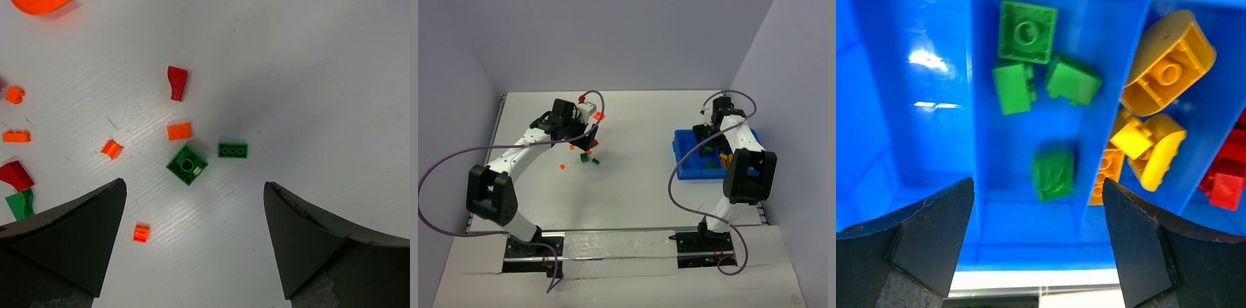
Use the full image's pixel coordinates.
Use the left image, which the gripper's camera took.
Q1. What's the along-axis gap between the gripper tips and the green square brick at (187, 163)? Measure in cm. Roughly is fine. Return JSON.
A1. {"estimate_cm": 8}

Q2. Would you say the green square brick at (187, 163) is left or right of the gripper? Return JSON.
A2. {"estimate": "left"}

